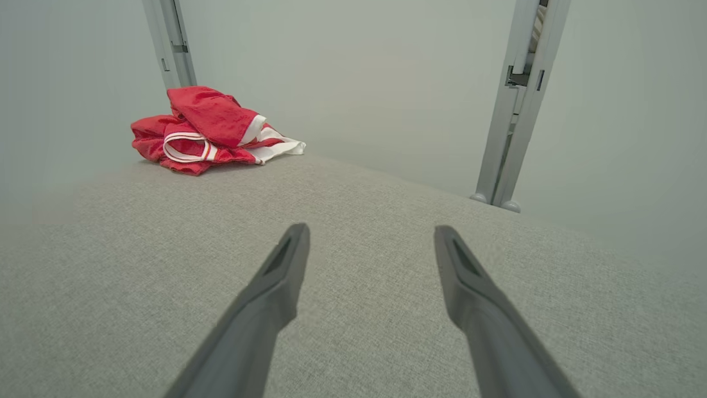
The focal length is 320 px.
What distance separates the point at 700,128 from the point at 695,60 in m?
0.103

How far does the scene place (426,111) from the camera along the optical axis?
2.264ft

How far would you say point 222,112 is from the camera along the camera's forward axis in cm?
48.0

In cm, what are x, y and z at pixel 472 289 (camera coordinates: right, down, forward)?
(3.0, 2.3, 7.8)

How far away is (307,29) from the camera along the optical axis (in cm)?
77.0

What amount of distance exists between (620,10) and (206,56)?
3.404 feet

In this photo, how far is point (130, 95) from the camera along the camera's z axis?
0.898 metres

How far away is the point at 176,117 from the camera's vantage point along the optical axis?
0.499 metres

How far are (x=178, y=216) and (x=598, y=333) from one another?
1.363 feet

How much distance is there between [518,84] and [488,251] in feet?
1.370

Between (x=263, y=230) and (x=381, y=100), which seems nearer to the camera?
(x=263, y=230)

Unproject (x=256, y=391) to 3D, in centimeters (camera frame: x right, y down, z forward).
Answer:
(-2.1, 4.1, 6.6)

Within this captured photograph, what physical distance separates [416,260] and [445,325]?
0.072m

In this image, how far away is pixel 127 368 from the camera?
0.213m

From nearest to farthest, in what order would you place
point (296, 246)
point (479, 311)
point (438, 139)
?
point (479, 311) < point (296, 246) < point (438, 139)

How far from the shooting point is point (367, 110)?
77.0 centimetres

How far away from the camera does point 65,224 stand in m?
0.362

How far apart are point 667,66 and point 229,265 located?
2.171 ft

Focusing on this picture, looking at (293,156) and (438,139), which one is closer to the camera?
(293,156)

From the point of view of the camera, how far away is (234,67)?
95.9 cm

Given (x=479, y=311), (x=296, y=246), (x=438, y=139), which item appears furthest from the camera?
(x=438, y=139)

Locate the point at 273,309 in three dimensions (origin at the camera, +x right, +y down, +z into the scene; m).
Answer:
(-0.020, 0.028, 0.080)

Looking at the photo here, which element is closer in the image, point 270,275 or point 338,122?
point 270,275
